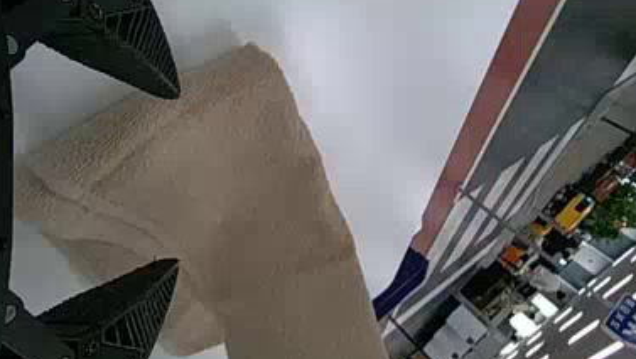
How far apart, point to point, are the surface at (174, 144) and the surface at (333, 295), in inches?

7.2 inches

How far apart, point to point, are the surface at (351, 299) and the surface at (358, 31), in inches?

9.4 inches

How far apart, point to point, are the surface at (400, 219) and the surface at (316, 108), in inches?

14.7 inches

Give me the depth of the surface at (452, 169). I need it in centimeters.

326.3 centimeters

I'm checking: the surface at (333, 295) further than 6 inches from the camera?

yes

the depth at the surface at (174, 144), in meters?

0.252 meters

